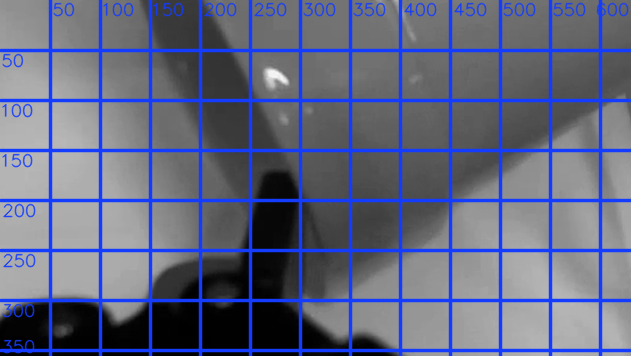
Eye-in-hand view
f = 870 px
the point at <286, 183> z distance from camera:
15 cm.
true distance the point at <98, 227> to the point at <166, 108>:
3 cm.
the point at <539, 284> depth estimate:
24 cm.
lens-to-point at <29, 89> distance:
22 cm.
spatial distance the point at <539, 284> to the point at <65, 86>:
14 cm.
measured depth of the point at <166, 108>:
23 cm.
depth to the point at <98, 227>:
23 cm.
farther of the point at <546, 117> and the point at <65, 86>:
The point at <65, 86>.
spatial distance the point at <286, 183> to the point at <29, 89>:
10 cm.
